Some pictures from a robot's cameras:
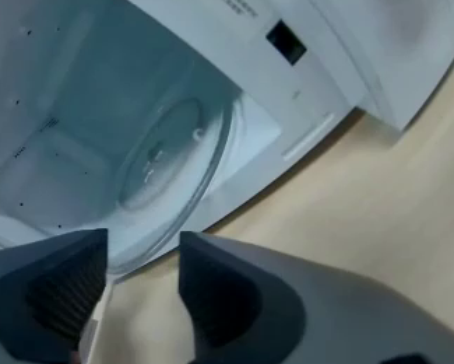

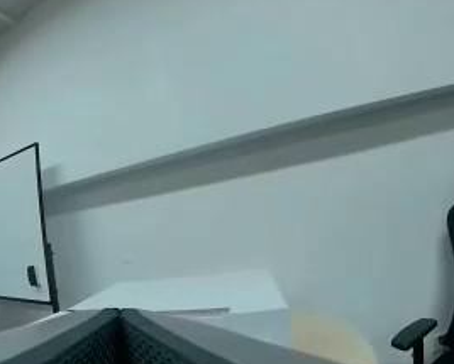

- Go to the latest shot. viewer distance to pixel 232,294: 50 centimeters
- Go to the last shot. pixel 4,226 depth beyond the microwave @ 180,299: 61 centimeters
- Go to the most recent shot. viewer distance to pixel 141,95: 119 centimeters
